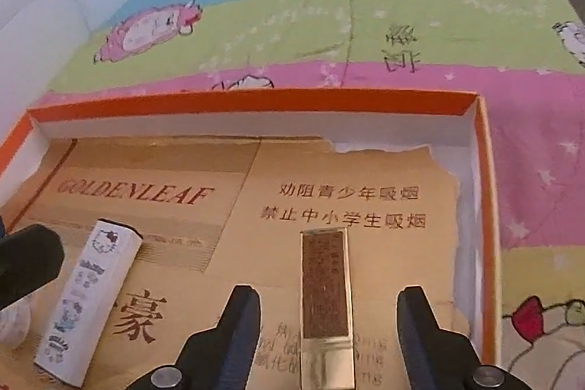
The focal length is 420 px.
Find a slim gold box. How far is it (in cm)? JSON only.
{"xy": [325, 356], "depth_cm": 12.5}
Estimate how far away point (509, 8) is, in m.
0.292
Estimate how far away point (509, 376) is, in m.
0.076
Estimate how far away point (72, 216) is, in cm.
20.5
